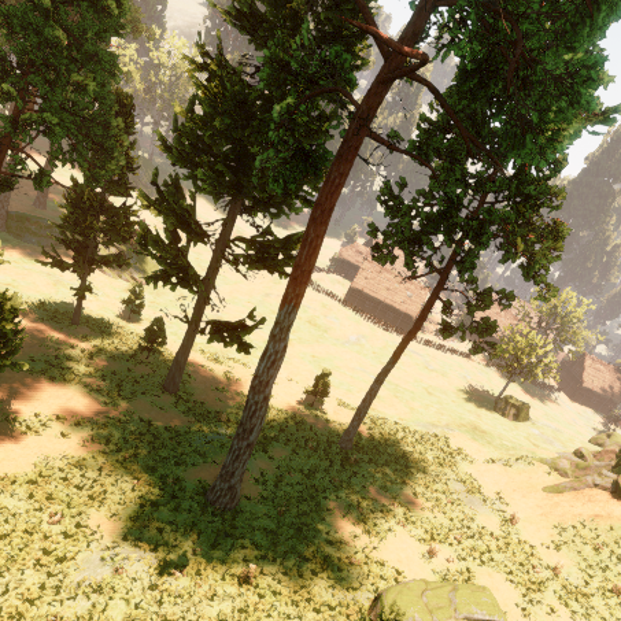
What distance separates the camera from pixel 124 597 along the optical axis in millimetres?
14412

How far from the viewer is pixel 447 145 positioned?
71.1 ft

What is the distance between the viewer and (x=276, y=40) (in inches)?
738

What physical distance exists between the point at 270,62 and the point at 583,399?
260ft

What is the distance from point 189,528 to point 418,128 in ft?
72.8

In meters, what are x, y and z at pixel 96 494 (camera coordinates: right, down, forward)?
(-9.10, 7.96, 19.11)

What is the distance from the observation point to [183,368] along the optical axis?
29914 mm

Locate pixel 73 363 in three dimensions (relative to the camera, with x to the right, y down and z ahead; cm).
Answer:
(-1477, 350, 2874)

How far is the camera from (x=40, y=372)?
26436 mm

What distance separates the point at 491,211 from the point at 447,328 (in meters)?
8.64

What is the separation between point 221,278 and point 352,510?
40.4 metres

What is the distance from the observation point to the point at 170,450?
24.2 m

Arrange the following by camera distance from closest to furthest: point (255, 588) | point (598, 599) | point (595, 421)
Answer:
point (255, 588)
point (598, 599)
point (595, 421)

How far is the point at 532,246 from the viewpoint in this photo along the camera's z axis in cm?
2474

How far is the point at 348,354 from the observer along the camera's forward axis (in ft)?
171

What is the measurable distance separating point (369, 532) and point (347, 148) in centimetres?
1843

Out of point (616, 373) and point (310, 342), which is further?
point (616, 373)

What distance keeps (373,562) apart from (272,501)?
597 cm

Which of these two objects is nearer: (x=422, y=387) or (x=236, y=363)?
(x=236, y=363)

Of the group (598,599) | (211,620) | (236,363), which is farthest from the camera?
(236,363)

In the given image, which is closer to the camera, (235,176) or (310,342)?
(235,176)

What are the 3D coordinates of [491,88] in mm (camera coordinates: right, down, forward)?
(8054, -9715, 19526)

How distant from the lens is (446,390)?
5227cm
